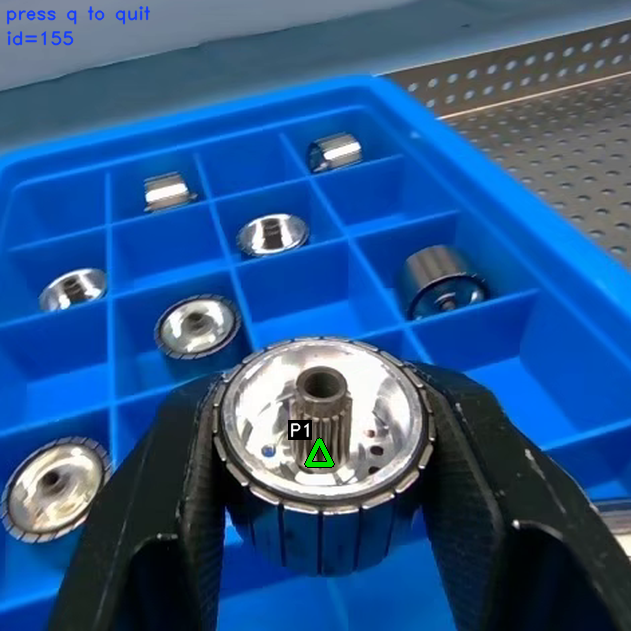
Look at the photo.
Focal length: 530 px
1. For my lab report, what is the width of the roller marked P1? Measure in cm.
3.1 cm
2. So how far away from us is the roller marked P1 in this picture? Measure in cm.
7.9 cm
